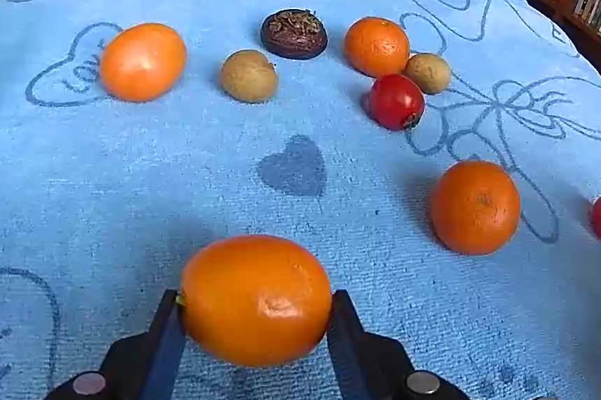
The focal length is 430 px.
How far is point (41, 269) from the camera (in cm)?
13.5
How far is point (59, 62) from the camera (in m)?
0.22
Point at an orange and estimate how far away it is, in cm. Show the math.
Pixel: (255, 294)
Edge pixels: (183, 306), (331, 295)
Size in the image = √((331 − 183)² + (306 − 295)²) = 148 px
Physical size ≈ 3.8 cm
Distance = focal length × physical size ÷ size in the image = 430 × 3.8 ÷ 148 = 11.0 cm
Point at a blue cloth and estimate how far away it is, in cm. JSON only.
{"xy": [26, 227], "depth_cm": 14.5}
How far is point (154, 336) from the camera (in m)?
0.09
